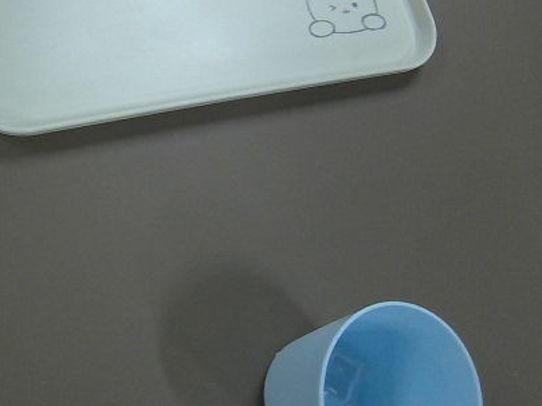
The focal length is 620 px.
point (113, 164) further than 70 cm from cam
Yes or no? no
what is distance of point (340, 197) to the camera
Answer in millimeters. From where the picture was taken, point (340, 197) is about 377 mm away.
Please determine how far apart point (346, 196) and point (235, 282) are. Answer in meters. Taking depth into account, point (346, 196) and point (235, 282) are 0.089 m apart.
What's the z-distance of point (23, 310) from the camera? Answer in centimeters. The depth of point (23, 310) is 29.1 cm.
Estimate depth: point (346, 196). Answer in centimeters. The range from the camera to point (346, 196) is 37.9 cm.
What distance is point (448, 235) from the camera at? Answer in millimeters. In camera coordinates, point (448, 235) has a depth of 400 mm.
